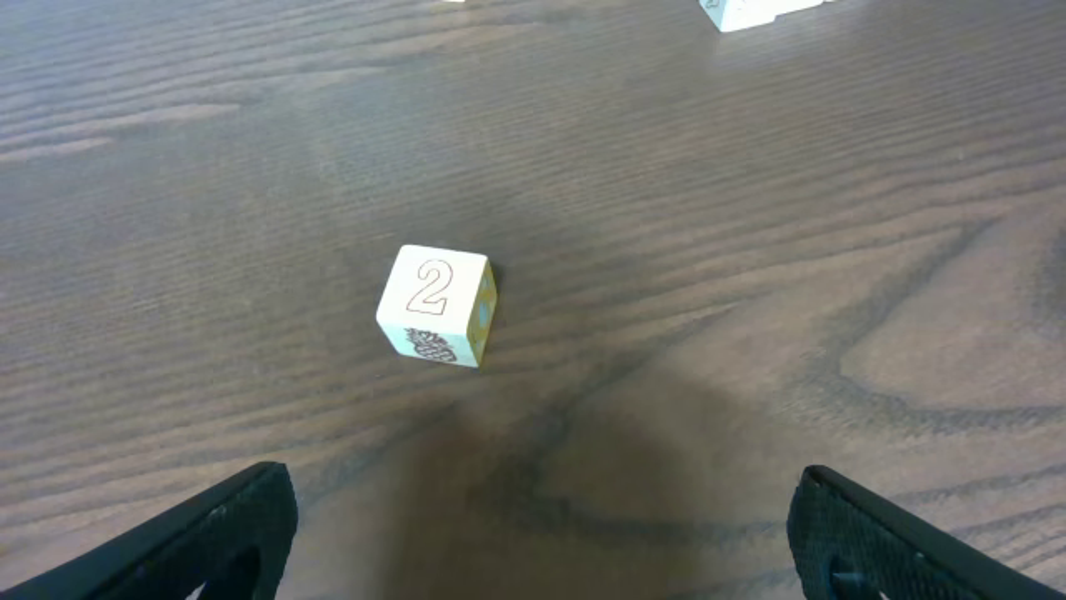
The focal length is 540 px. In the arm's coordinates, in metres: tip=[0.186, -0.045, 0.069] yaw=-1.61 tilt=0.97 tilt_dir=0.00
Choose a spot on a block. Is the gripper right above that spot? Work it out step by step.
Block: at (438, 299)
Going straight down, the gripper lands at: (547, 538)
Error right in the picture ≈ -0.034 m
Error up in the picture ≈ 0.068 m
Picture right, in the arm's axes = (cos(yaw), sin(yaw)) = (cos(-1.61), sin(-1.61)) = (-0.039, -0.999)
Picture up, in the arm's axes = (-sin(yaw), cos(yaw)) = (0.999, -0.039)
Move = error right * picture right + error up * picture up = -0.034 * (-0.039, -0.999) + 0.068 * (0.999, -0.039) = (0.069, 0.031) m
Goal = tip + move = (0.186, -0.045) + (0.069, 0.031) = (0.255, -0.014) m
Distance to move = sqrt(0.069^2 + 0.031^2) = 0.076 m
Lined up (within 0.02 m)? 0.076 >= 0.02, so no
